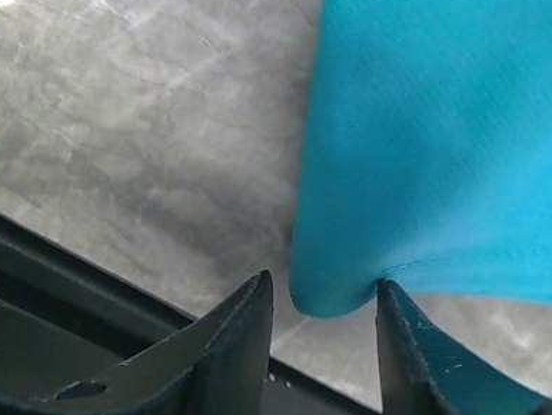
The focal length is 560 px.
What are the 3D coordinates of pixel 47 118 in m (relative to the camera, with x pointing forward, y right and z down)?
(0.139, -0.053, -0.021)

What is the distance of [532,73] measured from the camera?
11.9 centimetres

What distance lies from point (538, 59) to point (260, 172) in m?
0.07

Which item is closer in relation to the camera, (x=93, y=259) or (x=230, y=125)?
(x=230, y=125)

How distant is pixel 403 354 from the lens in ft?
0.29

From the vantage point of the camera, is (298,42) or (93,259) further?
(93,259)

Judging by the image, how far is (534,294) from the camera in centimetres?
15.7

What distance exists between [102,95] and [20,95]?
0.02 m

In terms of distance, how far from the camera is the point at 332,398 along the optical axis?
0.19 metres

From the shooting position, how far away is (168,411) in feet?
0.22

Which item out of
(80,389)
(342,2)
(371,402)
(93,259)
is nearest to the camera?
(80,389)

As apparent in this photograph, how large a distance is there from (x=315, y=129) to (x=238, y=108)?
1.9 centimetres

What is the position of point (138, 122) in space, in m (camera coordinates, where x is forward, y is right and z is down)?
(0.138, -0.032, -0.020)

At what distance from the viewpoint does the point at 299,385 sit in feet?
0.60

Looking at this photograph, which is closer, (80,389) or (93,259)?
(80,389)

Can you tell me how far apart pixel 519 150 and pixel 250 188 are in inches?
2.65

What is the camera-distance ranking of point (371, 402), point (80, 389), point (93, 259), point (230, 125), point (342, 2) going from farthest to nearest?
point (371, 402) > point (93, 259) > point (230, 125) > point (342, 2) > point (80, 389)

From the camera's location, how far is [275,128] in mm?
138

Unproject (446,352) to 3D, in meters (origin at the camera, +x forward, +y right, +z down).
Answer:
(0.090, 0.028, 0.024)

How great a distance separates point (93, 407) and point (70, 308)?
10.8cm

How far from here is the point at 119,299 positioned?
166mm

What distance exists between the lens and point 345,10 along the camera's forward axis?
11.8 cm

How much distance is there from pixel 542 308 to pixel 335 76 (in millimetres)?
101
